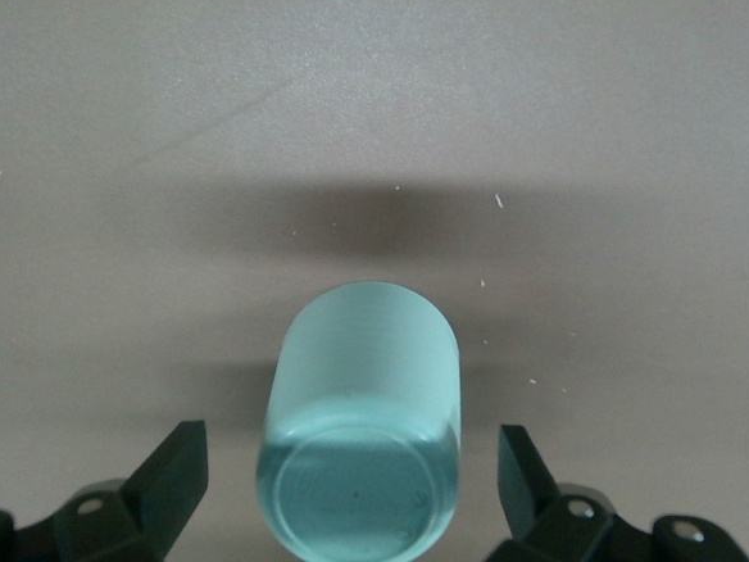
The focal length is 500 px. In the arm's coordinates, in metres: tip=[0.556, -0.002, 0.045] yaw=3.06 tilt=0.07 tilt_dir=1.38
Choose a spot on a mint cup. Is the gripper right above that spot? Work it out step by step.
Mint cup: pixel (357, 468)
Where the gripper would land: (357, 436)
Offset right in the picture ≈ 0.002 m
Offset up in the picture ≈ 0.011 m, after correcting for the viewing angle (in raw pixels, the point is below the landing spot)
Picture right, in the arm's axes = (cos(yaw), sin(yaw)) = (cos(3.06), sin(3.06)) = (-0.997, 0.082)
Picture up, in the arm's axes = (-sin(yaw), cos(yaw)) = (-0.082, -0.997)
Move = offset right × picture right + offset up × picture up = 0.002 × (-0.997, 0.082) + 0.011 × (-0.082, -0.997) = (-0.003, -0.011) m
New position = tip + move = (0.556, -0.002) + (-0.003, -0.011) = (0.553, -0.013) m
Length of the move = √((-0.003)² + (-0.011)²) = 0.011 m
Lined up (within 0.02 m)? 0.011 < 0.02, so yes
